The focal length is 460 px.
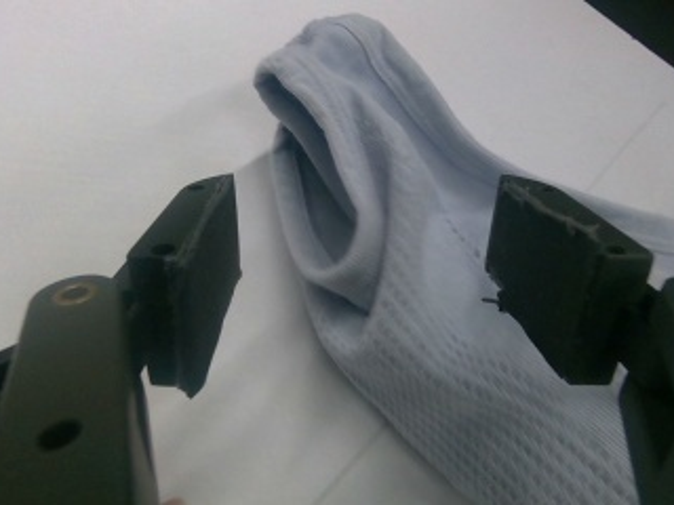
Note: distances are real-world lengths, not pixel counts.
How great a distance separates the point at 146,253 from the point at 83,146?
5.06 inches

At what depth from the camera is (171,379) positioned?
8.4 cm

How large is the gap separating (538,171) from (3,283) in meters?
0.247

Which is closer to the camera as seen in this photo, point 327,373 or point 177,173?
point 327,373

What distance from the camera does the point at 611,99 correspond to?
311mm

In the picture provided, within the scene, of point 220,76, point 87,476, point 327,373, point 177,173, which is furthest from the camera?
point 220,76

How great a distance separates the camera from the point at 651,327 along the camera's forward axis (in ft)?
0.245

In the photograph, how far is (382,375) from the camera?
0.474ft

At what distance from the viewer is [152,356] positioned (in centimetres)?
8.2

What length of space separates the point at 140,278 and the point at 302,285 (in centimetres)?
9.8

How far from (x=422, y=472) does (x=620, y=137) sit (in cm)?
25.2

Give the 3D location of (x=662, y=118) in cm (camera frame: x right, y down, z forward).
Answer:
(22.6, -9.3, 31.6)

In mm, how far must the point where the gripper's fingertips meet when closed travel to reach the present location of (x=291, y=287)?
66

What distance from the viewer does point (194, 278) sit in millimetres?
82

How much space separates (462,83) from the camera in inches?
10.73

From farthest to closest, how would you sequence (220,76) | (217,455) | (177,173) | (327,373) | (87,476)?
1. (220,76)
2. (177,173)
3. (327,373)
4. (217,455)
5. (87,476)

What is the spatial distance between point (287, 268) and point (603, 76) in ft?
0.937

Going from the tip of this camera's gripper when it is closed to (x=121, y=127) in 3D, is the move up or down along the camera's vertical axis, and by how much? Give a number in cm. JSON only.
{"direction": "up", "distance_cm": 5.9}

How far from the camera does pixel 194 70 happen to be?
215 mm

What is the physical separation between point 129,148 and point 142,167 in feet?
0.035

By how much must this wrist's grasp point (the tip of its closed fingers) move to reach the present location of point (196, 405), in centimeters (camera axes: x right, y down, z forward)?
(-5.3, 4.0, 2.9)

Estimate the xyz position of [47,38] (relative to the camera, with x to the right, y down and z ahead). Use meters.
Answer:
(-0.127, -0.094, 0.198)

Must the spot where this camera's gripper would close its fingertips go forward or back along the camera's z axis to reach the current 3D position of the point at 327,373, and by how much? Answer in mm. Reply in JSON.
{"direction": "forward", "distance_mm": 47}

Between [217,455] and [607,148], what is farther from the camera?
[607,148]

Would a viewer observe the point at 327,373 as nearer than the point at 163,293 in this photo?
No

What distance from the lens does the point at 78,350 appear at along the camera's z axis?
63 mm

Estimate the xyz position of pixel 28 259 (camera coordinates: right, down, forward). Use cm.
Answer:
(-10.2, 0.2, 15.0)
